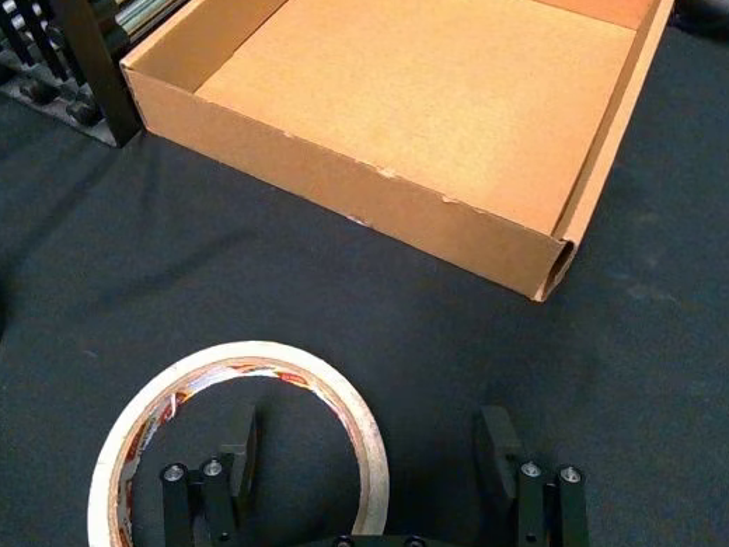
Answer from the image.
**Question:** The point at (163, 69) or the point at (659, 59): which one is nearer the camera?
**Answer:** the point at (163, 69)

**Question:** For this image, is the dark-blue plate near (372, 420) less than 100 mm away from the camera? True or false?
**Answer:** no dark-blue plate in this image

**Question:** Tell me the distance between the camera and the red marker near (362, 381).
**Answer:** no red marker in this image

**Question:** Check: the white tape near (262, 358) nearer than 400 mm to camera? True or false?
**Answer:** true

